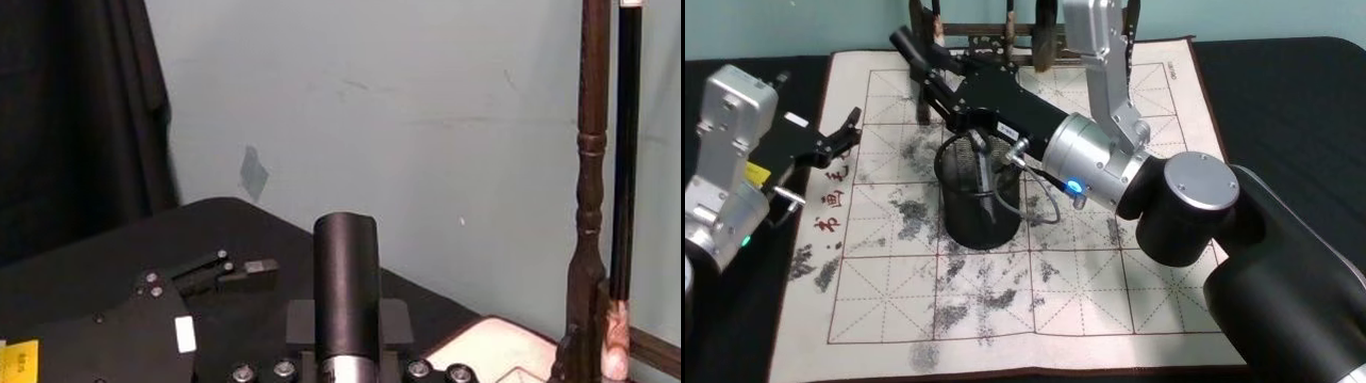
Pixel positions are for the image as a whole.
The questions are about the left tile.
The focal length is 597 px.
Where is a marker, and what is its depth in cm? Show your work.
Location: (345, 268)
Opposite edges: (315, 327), (379, 327)
Size in pixels = 379 − 315 = 64 px
Real size ≈ 1.7 cm
Depth = focal length × real size ÷ size in pixels = 597 × 1.7 ÷ 64 = 15.9 cm
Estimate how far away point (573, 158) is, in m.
0.425
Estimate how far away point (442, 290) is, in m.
0.547
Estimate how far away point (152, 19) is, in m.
0.908
